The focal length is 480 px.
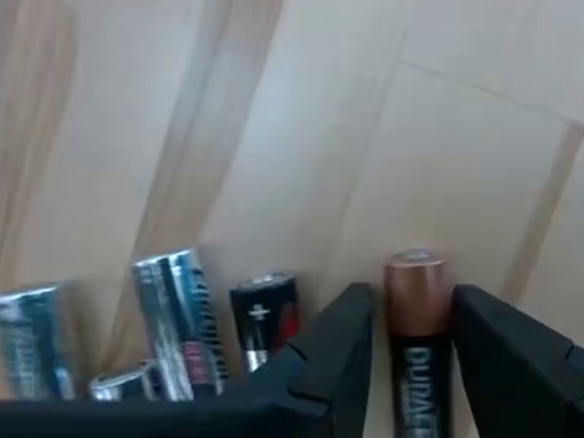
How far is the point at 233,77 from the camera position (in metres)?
0.094

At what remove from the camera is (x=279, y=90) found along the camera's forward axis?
0.093 meters

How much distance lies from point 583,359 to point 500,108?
0.153ft

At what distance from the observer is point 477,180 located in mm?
87

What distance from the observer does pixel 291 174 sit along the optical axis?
0.094m

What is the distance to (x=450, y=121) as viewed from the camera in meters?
0.087

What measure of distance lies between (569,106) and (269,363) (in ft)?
0.230

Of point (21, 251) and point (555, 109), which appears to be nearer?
point (555, 109)

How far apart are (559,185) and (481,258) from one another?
2.0 centimetres

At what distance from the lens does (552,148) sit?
8.4 centimetres

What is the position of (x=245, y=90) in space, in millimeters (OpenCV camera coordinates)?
(-8, -24, 94)

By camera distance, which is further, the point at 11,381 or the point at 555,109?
the point at 11,381

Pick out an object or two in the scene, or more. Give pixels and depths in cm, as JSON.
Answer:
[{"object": "copper-topped black battery", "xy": [418, 357], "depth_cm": 8.8}]

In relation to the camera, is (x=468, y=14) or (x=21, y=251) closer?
(x=468, y=14)

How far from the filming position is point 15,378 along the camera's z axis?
10.2 cm

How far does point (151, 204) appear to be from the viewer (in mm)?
100

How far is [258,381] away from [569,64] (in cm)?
7.7

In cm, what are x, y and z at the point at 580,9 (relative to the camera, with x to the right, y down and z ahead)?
(5.2, -3.8, 8.0)
